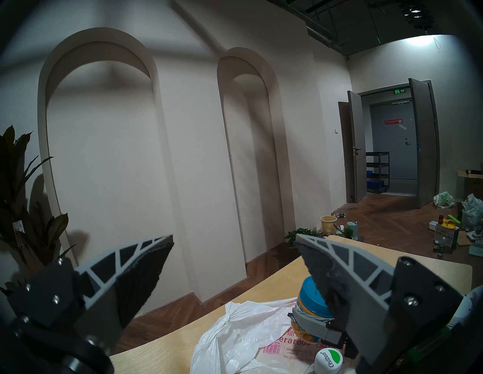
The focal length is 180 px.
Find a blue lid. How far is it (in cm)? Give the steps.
Location: (311, 298)
Endpoints: (303, 283), (321, 316)
Apparent size = sqrt((321 - 303)^2 + (316 - 283)^2) = 38 px
Physical size: about 5.5 cm
Depth = focal length * physical size / apparent size = 180 * 5.5 / 38 = 26.1 cm
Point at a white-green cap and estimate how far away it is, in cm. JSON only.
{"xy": [329, 357], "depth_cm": 16.9}
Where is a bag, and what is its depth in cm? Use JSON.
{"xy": [250, 325], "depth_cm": 37.5}
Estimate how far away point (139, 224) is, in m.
1.370
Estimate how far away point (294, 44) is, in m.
2.143
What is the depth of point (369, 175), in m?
4.168
